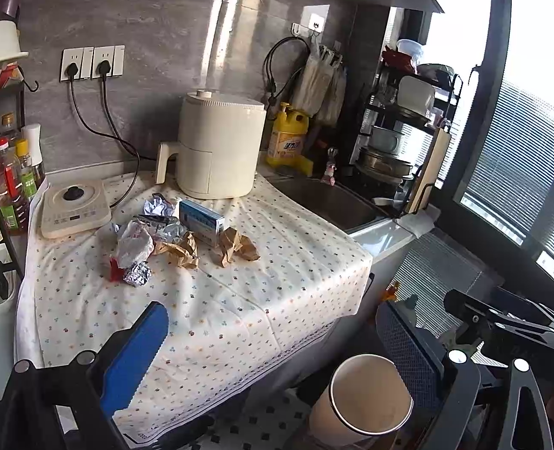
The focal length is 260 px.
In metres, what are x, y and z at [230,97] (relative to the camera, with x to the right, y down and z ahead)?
(-0.120, -0.332, 0.621)

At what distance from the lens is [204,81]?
2.277 ft

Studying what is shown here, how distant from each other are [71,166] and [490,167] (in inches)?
53.73

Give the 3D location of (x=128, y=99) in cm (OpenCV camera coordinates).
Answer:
(-40.5, -34.8, 58.2)

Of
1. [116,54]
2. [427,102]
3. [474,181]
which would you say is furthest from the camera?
[474,181]

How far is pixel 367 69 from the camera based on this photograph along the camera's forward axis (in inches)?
34.38

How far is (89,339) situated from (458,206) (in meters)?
1.136

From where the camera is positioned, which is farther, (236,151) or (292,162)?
(292,162)

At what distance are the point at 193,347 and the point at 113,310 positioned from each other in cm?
13.7

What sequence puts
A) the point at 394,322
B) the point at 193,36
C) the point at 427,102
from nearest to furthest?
the point at 394,322
the point at 193,36
the point at 427,102

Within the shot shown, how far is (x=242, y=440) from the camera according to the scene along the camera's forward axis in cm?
86.0

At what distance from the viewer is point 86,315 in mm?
302

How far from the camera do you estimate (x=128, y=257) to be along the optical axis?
0.371m

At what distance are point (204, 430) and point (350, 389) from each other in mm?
486

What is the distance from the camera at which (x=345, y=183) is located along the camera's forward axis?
0.974 metres

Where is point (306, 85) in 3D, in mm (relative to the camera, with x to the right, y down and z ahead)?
(108, -499, 846)

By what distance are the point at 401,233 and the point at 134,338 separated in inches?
31.97

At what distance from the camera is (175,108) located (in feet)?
2.259

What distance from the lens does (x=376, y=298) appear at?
0.974 m

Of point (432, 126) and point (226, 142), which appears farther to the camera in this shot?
point (432, 126)

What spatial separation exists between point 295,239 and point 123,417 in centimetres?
50.7

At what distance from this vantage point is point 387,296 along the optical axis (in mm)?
1072
